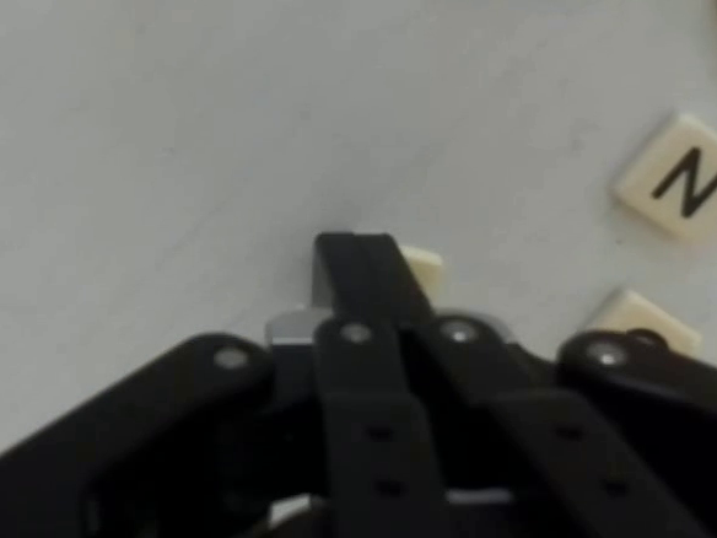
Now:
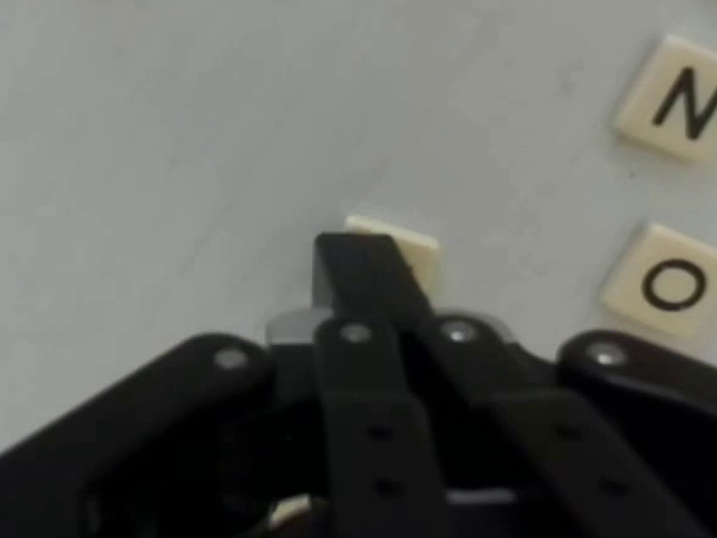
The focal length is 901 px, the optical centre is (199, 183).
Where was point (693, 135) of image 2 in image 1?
[686, 213]
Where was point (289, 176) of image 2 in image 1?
[288, 187]
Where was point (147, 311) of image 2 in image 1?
[118, 298]
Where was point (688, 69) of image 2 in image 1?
[695, 149]
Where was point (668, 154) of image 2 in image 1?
[659, 227]
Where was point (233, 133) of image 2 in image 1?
[242, 134]
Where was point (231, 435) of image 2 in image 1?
on the gripper
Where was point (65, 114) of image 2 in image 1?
[72, 86]
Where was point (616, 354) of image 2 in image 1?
on the gripper
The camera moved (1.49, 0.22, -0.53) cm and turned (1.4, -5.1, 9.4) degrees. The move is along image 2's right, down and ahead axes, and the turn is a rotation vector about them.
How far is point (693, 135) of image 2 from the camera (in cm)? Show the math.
Match in image 1: (686, 213)
Lens distortion: small
With the camera's turn undone = (686, 213) rotated by (-1.4, 5.1, -9.4) degrees = (795, 146)
Disparity in x = 795 - 693 = 102 px
Pixels from centre = 795 - 199 = 596 px
Depth = (focal length * move right - pixels from centre * move ahead) / disparity = (901 * 1.49 - 596 * (-0.53)) / 102 = (1342.49 - (-315.88)) / 102 = 1658.37 / 102 = 16.3 cm
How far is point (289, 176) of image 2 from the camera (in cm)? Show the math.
Match in image 1: (288, 187)
Lens distortion: small
With the camera's turn undone = (288, 187) rotated by (-1.4, 5.1, -9.4) degrees = (371, 188)
Disparity in x = 371 - 289 = 82 px
Pixels from centre = 371 - 199 = 172 px
Depth = (focal length * move right - pixels from centre * move ahead) / disparity = (901 * 1.49 - 172 * (-0.53)) / 82 = (1342.49 - (-91.16)) / 82 = 1433.65 / 82 = 17.5 cm
